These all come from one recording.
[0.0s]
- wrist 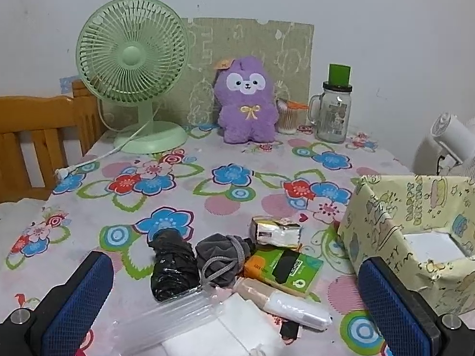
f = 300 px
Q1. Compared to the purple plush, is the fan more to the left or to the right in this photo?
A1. Left

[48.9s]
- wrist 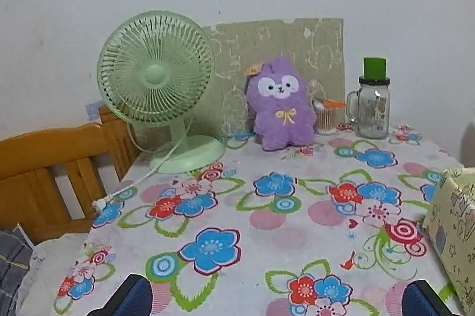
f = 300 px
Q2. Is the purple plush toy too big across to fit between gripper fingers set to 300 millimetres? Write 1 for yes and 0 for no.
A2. 0

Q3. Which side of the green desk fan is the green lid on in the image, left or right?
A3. Right

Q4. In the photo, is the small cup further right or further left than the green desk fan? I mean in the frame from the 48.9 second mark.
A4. Right

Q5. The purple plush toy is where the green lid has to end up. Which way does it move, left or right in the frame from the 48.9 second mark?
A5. Left

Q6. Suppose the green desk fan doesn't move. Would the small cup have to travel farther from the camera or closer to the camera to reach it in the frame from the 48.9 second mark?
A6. Closer

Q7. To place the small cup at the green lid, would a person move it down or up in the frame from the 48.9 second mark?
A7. Up

